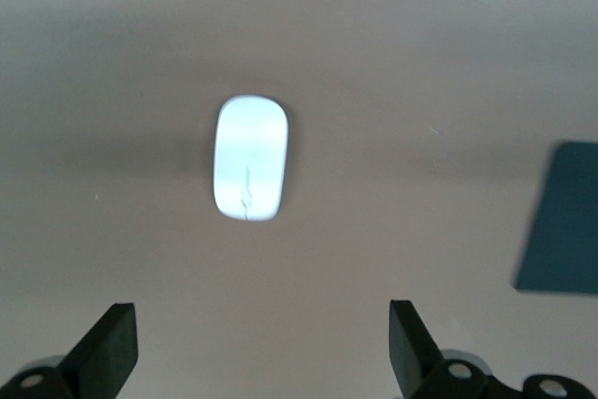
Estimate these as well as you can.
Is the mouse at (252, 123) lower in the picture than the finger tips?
No
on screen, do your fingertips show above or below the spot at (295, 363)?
Above
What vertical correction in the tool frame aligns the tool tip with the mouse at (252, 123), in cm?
Up by 6.5 centimeters
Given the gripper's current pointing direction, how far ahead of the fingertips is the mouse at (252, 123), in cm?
20.1 centimeters
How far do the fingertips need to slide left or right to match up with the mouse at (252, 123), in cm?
Left by 2.3 centimeters
